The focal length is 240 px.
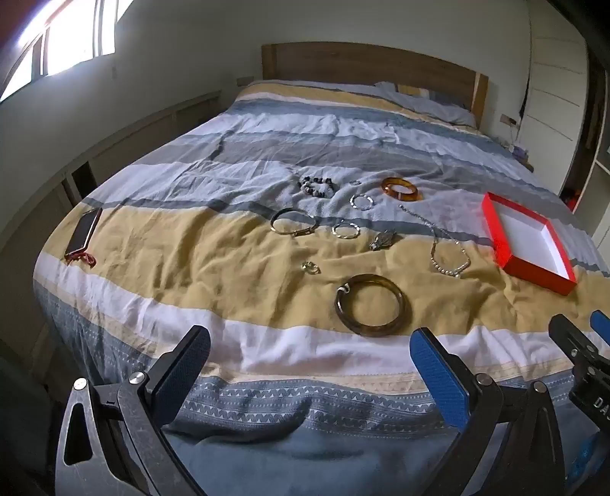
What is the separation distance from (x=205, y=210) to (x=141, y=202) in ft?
0.621

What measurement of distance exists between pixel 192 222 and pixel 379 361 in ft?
1.071

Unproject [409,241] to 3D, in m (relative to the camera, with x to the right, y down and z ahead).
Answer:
(0.145, -0.027, 0.321)

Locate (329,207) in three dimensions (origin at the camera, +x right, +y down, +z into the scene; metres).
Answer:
(0.033, -0.085, 0.378)

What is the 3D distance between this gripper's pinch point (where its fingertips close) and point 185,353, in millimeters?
71

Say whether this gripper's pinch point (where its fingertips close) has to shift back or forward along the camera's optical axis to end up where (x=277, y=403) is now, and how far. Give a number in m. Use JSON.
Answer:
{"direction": "forward", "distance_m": 0.035}

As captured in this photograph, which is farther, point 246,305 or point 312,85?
point 312,85

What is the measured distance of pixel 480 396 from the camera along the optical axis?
5.2 centimetres

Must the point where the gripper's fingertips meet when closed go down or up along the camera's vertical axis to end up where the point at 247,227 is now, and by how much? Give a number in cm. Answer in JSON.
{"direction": "up", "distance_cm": 8.2}

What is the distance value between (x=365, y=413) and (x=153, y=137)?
1731mm

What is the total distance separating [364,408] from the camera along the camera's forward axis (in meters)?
0.153

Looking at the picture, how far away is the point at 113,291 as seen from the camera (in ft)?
0.802

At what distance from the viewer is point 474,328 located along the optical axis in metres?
0.215

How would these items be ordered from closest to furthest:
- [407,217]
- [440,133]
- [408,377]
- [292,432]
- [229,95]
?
[292,432], [408,377], [407,217], [440,133], [229,95]

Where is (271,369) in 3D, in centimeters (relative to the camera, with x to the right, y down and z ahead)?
(-3.6, 10.3, 20.3)

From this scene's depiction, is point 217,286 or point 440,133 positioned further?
point 440,133

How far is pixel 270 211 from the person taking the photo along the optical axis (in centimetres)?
36.8

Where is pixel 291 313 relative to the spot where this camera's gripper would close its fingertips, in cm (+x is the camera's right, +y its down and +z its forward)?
(-1.9, 2.1, 11.2)

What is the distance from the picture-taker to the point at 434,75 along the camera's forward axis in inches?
47.47

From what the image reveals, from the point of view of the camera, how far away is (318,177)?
450mm

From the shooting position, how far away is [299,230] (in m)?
0.339

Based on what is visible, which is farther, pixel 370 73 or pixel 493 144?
pixel 370 73

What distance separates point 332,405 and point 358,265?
0.169m

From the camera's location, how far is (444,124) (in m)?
1.089

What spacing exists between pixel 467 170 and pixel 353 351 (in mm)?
660

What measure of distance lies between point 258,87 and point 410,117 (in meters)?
0.991

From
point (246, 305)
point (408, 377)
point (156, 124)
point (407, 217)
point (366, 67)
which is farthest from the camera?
point (366, 67)
